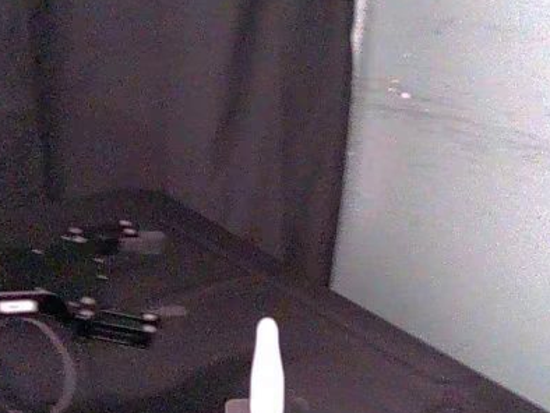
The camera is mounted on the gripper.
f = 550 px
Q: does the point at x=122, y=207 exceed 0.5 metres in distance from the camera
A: yes
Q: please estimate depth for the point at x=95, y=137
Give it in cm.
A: 78.1 centimetres or so.
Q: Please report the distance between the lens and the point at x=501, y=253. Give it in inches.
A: Looks like 30.7 inches.
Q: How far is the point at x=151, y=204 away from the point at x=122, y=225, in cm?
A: About 39.5 centimetres, straight-line.
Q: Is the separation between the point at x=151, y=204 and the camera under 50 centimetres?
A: no
